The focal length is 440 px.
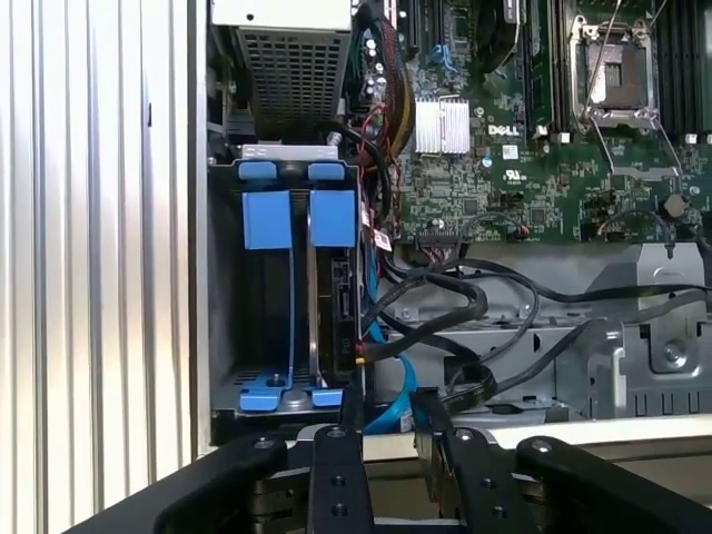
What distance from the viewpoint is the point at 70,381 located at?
1.070ft

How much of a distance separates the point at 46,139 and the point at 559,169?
406 mm

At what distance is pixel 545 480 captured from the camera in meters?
0.099

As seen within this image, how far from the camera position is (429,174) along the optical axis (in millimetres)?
349

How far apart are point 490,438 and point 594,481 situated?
2.7 centimetres

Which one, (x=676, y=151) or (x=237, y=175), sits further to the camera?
(x=676, y=151)

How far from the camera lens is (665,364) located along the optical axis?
0.282 m

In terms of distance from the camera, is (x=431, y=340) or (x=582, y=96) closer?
(x=431, y=340)

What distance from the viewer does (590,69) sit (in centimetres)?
36.9

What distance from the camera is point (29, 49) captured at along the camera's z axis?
1.091ft

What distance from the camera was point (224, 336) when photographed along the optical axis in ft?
0.777

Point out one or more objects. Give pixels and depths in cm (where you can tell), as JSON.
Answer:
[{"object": "blue cable", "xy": [411, 379]}, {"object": "black cables", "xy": [466, 300]}, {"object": "disk", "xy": [334, 300], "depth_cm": 20.7}]

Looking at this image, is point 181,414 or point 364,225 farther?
point 181,414

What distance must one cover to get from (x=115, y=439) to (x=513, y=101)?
0.411m

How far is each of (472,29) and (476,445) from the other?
0.357 m

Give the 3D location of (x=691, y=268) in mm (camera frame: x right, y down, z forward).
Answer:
(220, -3, 285)

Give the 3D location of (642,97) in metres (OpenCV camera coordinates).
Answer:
(0.246, -0.150, 0.373)

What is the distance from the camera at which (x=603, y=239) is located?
1.202 ft
